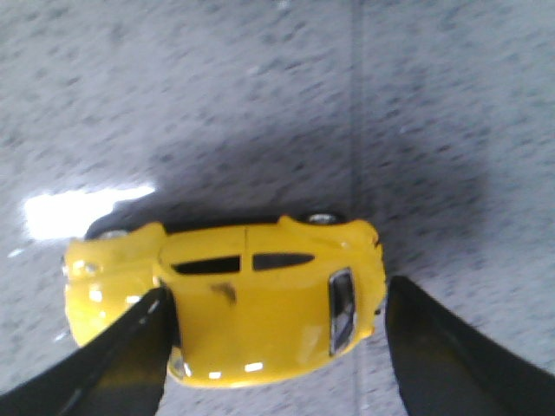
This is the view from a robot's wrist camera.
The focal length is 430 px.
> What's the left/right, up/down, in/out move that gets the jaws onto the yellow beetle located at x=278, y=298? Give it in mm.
Left: 2 millimetres, up: 7 millimetres and back: 3 millimetres.
